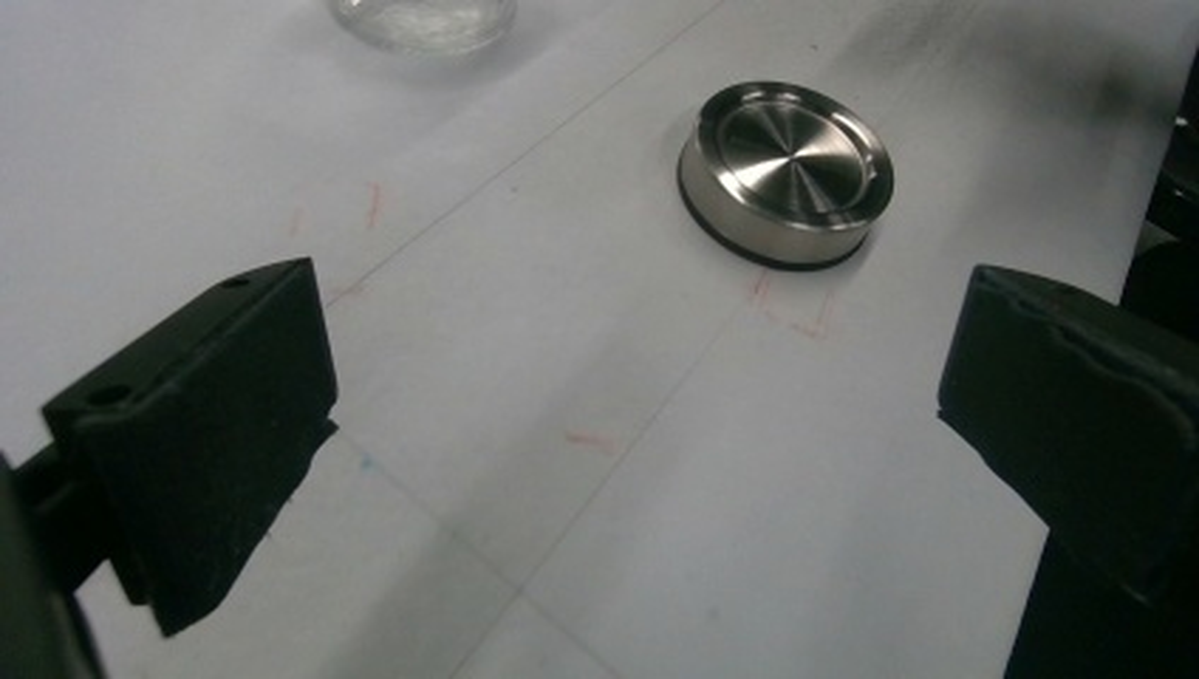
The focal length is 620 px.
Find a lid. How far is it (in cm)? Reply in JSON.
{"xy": [790, 171], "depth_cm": 20.6}
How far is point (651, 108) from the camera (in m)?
0.238
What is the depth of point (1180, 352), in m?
0.064
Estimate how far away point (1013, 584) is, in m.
0.166
